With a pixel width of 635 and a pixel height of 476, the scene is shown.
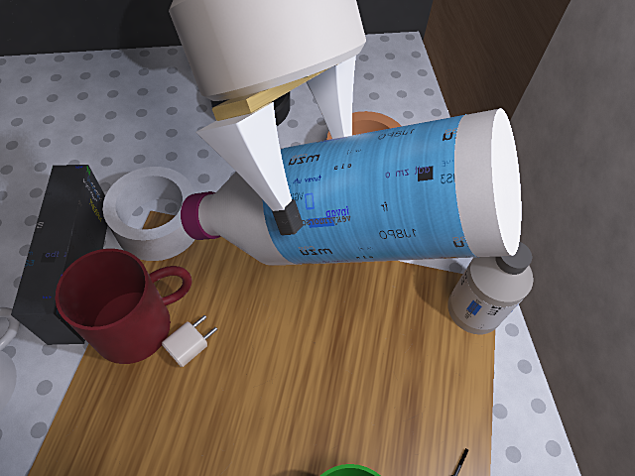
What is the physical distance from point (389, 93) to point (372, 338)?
389mm

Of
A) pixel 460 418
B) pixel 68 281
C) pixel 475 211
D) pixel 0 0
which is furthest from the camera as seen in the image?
pixel 0 0

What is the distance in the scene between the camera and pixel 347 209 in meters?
0.24

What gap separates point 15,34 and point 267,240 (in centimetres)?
70.9

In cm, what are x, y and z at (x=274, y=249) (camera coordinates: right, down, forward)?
(-2.3, 0.6, 27.3)

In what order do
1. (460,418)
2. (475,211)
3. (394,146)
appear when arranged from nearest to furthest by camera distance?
(475,211) → (394,146) → (460,418)

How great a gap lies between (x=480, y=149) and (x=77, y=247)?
18.36 inches

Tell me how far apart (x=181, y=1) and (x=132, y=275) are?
1.261 feet

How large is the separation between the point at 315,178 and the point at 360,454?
35.8 cm

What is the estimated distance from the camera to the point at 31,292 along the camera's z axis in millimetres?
496

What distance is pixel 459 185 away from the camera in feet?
0.70

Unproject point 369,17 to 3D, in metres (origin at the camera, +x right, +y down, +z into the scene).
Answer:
(0.083, -0.350, 0.815)

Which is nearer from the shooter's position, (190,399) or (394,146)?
(394,146)

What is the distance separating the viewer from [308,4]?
0.685 feet

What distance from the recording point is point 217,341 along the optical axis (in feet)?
1.85

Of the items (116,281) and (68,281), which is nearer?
(68,281)

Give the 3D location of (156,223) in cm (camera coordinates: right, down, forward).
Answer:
(-20.0, -1.8, 63.8)

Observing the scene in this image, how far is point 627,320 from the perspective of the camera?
31.63 inches

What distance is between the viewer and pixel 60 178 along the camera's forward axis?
567mm

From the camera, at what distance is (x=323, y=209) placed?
0.806ft

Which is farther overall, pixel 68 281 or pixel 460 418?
pixel 460 418

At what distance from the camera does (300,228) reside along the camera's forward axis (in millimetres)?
250

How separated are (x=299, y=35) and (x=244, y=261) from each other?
1.400 feet
